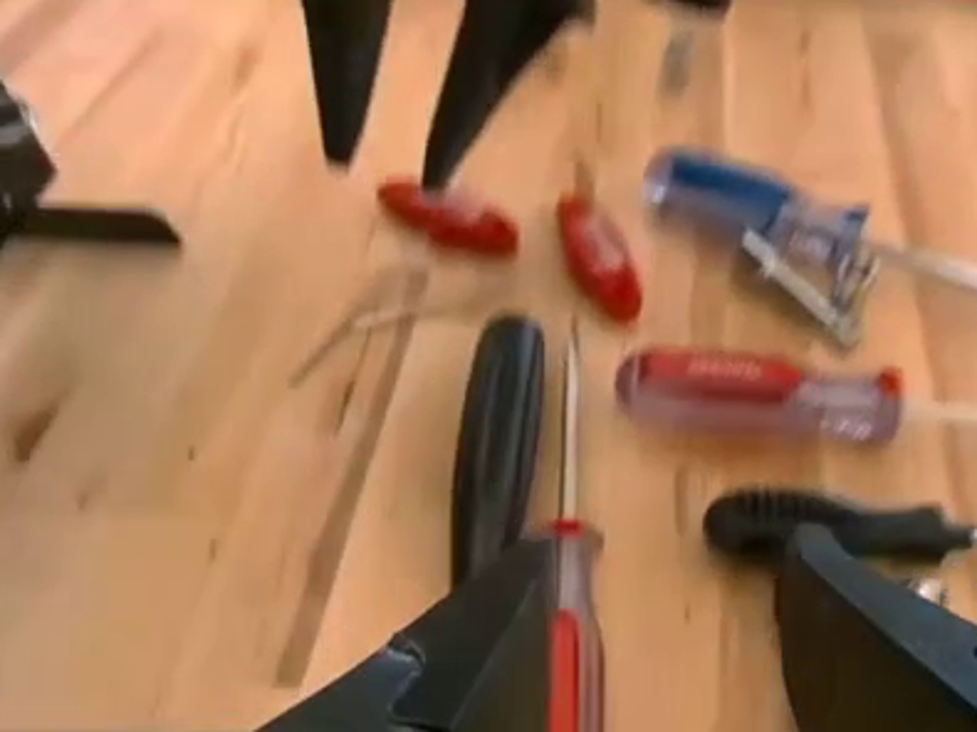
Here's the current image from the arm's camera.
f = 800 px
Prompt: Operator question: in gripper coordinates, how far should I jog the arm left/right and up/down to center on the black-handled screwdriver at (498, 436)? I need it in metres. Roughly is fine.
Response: 0.04 metres left, 0.04 metres down

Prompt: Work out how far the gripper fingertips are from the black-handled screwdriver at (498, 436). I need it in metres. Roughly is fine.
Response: 0.18 metres

